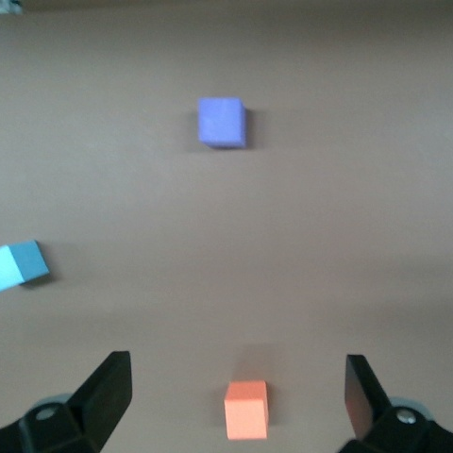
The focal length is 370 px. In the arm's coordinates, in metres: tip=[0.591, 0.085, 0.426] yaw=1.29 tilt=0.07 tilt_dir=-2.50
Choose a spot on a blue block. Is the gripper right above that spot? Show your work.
Blue block: at (222, 115)
Where the gripper would land: (272, 245)
Error right in the picture ≈ -0.066 m
Error up in the picture ≈ 0.193 m
Picture right, in the arm's axes = (cos(yaw), sin(yaw)) = (cos(1.29), sin(1.29)) = (0.277, 0.961)
Picture up, in the arm's axes = (-sin(yaw), cos(yaw)) = (-0.961, 0.277)
Move = error right * picture right + error up * picture up = -0.066 * (0.277, 0.961) + 0.193 * (-0.961, 0.277) = (-0.204, -0.010) m
Goal = tip + move = (0.591, 0.085) + (-0.204, -0.010) = (0.387, 0.075) m
Length of the move = sqrt((-0.204)^2 + (-0.010)^2) = 0.204 m
Lined up (within 0.02 m)? 0.204 >= 0.02, so no
